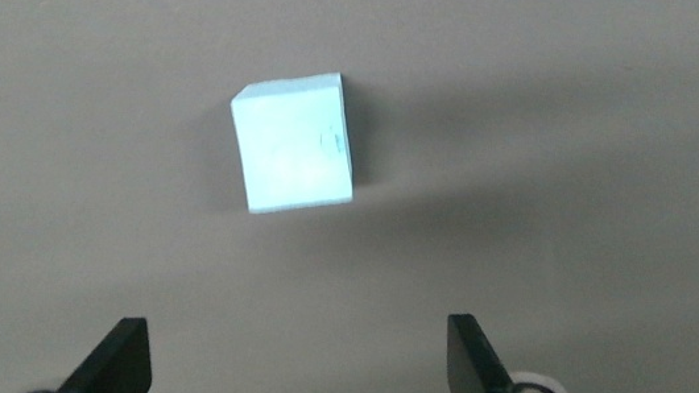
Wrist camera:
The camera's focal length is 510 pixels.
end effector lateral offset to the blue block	1.0 cm to the left
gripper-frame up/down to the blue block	7.2 cm up
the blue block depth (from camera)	23.9 cm
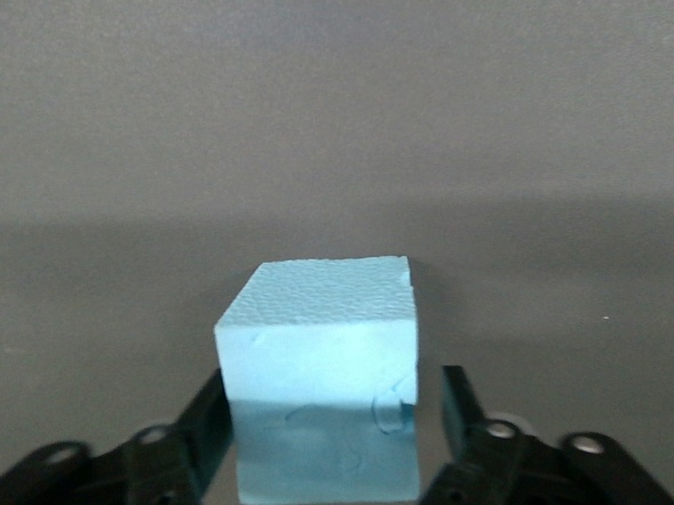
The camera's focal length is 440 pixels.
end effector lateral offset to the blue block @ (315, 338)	0.5 cm to the left
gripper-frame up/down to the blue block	3.6 cm up
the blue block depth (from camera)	12.7 cm
